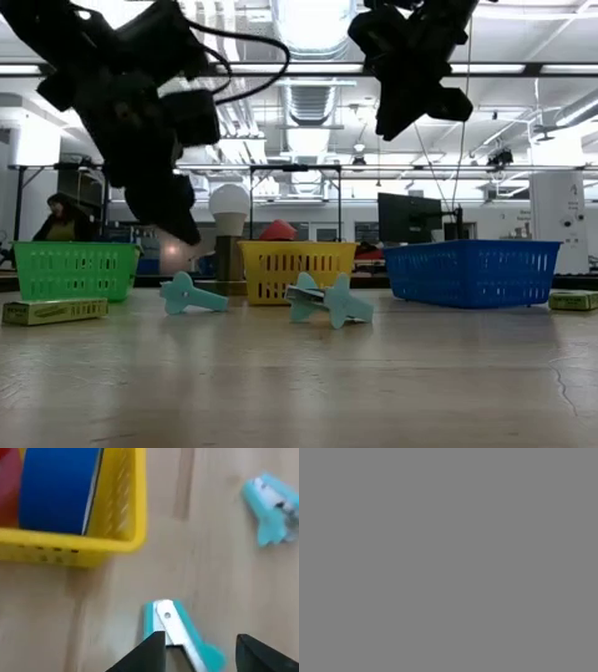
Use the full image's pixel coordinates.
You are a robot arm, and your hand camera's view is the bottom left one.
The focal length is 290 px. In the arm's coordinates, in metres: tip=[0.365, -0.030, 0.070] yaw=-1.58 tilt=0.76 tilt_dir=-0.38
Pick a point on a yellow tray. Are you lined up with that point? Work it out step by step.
Yellow tray: at (111, 542)
Where the gripper would land, going straight down: (158, 663)
Offset right in the picture ≈ -0.036 m
Offset up in the picture ≈ 0.036 m
Picture right, in the arm's axes = (cos(yaw), sin(yaw)) = (cos(-1.58), sin(-1.58)) = (-0.009, -1.000)
Picture up, in the arm's axes = (-sin(yaw), cos(yaw)) = (1.000, -0.009)
Move = offset right × picture right + offset up × picture up = -0.036 × (-0.009, -1.000) + 0.036 × (1.000, -0.009) = (0.036, 0.036) m
Goal = tip + move = (0.365, -0.030) + (0.036, 0.036) = (0.401, 0.006) m
Length of the move = √(0.036² + 0.036²) = 0.051 m
Lined up (within 0.02 m)? 0.051 ≥ 0.02, so no
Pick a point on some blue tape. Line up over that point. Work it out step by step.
Blue tape: at (61, 476)
Where the gripper would land, going straight down: (158, 663)
Offset right in the picture ≈ -0.058 m
Offset up in the picture ≈ 0.060 m
Picture right, in the arm's axes = (cos(yaw), sin(yaw)) = (cos(-1.58), sin(-1.58)) = (-0.009, -1.000)
Picture up, in the arm's axes = (-sin(yaw), cos(yaw)) = (1.000, -0.009)
Move = offset right × picture right + offset up × picture up = -0.058 × (-0.009, -1.000) + 0.060 × (1.000, -0.009) = (0.061, 0.057) m
Goal = tip + move = (0.365, -0.030) + (0.061, 0.057) = (0.426, 0.027) m
Length of the move = √(0.061² + 0.057²) = 0.083 m
Lined up before the move (within 0.02 m)? 0.083 ≥ 0.02, so no
